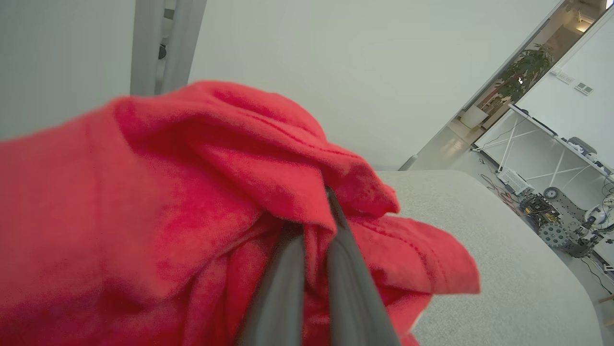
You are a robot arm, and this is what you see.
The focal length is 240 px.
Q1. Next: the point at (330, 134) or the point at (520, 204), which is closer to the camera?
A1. the point at (330, 134)

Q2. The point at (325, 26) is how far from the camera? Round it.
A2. 43 cm

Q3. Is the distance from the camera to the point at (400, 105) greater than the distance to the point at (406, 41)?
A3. yes

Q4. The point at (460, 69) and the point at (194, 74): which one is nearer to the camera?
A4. the point at (194, 74)

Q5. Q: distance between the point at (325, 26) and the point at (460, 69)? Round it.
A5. 53 cm

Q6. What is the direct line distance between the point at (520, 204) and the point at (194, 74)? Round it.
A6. 313 cm

